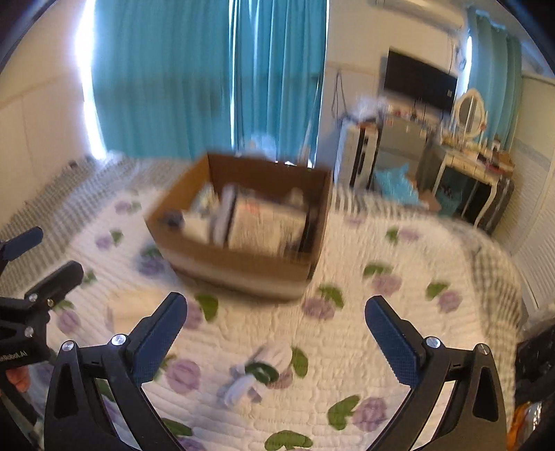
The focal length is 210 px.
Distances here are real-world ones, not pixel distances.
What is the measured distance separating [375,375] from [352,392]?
0.04m

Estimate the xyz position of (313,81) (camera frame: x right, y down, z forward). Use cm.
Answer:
(34.8, -143.8, 164.1)

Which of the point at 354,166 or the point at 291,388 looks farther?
the point at 354,166

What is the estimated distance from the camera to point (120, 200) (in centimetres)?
41.4

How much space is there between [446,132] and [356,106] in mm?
883

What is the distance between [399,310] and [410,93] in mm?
1964

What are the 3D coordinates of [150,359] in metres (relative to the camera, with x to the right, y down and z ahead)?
(-0.048, 0.048, 0.061)

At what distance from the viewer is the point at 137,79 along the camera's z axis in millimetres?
786

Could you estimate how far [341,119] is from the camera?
1.73m

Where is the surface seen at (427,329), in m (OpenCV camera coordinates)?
(0.214, 0.137, 0.227)

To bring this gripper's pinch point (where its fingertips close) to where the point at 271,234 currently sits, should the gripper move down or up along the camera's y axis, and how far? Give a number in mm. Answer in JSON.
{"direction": "up", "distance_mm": 35}

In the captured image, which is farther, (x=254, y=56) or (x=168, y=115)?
(x=254, y=56)

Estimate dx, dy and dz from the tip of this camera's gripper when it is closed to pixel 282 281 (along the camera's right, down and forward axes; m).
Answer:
(0.005, 0.019, 0.112)

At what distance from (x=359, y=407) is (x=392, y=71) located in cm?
209.7

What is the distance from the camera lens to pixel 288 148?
2.09 m

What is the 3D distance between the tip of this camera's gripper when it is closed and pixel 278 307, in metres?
0.17

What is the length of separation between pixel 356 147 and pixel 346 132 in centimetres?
13.5

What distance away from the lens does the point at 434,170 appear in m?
1.44

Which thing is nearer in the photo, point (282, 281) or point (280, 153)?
point (282, 281)

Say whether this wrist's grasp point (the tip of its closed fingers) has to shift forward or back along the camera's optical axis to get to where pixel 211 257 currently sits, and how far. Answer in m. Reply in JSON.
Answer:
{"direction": "forward", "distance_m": 0.104}

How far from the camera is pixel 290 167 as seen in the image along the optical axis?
1.091 feet

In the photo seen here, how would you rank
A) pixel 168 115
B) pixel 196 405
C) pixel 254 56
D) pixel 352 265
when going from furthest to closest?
1. pixel 254 56
2. pixel 168 115
3. pixel 352 265
4. pixel 196 405

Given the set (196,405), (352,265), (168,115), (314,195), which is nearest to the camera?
(196,405)

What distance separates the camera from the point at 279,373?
0.659ft

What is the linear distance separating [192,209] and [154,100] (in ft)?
3.98

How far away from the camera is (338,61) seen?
1.39 metres

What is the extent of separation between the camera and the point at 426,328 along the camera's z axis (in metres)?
0.23
